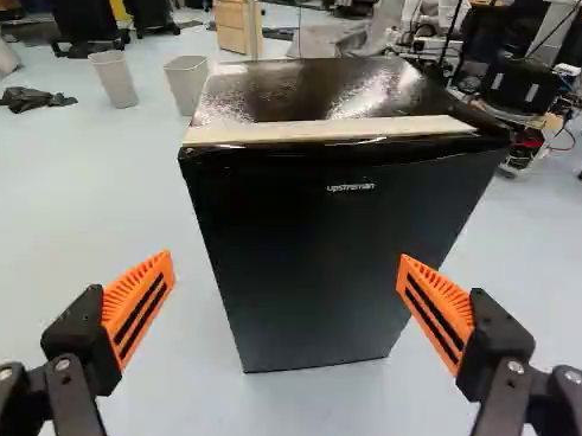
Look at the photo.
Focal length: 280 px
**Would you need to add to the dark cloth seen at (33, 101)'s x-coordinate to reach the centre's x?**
yes

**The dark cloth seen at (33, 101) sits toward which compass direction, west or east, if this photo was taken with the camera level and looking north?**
west

